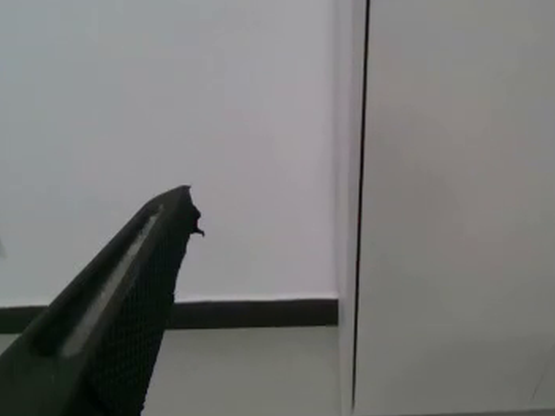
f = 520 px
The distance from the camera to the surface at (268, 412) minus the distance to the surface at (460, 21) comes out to 437mm.
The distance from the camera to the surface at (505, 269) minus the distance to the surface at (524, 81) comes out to 111mm.
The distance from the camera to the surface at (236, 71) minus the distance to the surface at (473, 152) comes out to 233mm.
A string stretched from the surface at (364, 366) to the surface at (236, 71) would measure 361mm.
